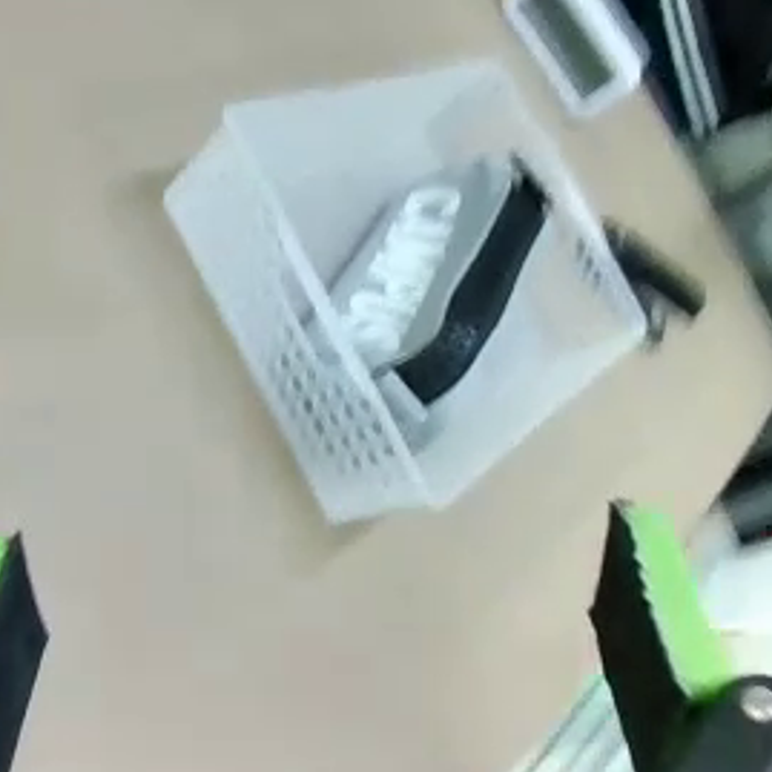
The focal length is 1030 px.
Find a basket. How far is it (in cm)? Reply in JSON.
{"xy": [337, 142], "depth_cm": 62.1}
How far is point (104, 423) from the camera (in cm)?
46.1
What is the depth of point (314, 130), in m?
0.582
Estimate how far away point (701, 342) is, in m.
0.898
